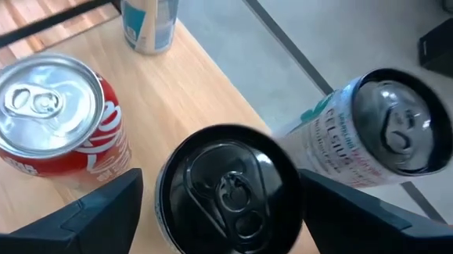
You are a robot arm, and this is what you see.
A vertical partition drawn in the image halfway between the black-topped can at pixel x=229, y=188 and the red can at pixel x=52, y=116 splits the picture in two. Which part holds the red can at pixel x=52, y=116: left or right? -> Left
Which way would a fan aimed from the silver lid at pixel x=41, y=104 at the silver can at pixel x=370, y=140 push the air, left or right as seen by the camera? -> Right
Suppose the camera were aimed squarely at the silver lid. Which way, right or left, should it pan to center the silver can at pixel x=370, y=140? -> Right
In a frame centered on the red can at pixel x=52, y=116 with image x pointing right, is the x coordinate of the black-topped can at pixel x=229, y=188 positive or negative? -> Positive
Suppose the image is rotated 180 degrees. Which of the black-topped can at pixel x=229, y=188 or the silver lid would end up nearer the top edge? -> The black-topped can
